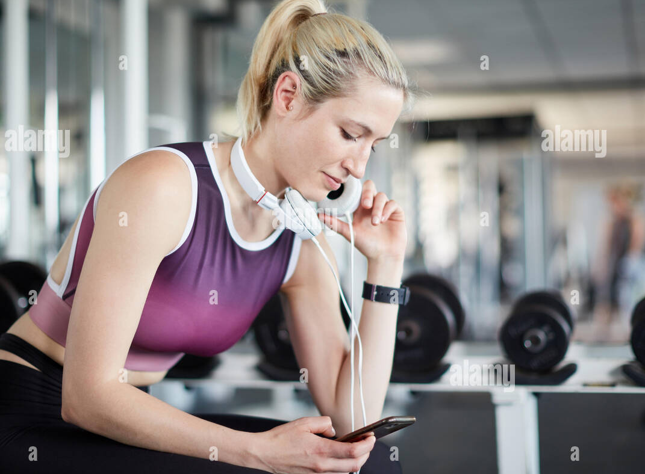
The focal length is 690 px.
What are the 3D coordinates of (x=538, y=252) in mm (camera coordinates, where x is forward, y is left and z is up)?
(6549, -2019, -150)

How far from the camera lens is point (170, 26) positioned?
5.04m

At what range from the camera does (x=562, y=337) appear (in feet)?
6.00

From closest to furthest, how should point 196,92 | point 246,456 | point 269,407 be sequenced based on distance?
1. point 246,456
2. point 269,407
3. point 196,92

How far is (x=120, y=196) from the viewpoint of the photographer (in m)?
0.98

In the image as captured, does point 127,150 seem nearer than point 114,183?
No

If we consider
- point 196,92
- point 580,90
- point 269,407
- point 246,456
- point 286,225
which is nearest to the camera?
point 246,456

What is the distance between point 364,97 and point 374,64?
6 centimetres

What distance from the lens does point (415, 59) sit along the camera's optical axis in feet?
22.4

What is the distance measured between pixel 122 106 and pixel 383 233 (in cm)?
195

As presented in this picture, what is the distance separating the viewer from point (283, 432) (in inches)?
36.9

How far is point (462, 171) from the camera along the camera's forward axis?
678cm

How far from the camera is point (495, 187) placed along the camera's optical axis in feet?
22.3

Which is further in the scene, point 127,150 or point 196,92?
point 196,92

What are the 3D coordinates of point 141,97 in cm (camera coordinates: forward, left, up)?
(291, 76, 59)

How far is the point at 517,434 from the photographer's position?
1736 millimetres

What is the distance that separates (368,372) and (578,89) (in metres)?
7.51

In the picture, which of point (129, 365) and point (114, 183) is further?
point (129, 365)

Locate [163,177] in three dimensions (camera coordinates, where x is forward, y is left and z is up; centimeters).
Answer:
(100, 23, 9)

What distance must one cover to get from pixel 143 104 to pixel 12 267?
0.97m

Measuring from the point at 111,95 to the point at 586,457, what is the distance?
3926mm

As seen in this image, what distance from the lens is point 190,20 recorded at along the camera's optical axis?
5131 millimetres

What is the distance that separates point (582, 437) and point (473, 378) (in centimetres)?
179
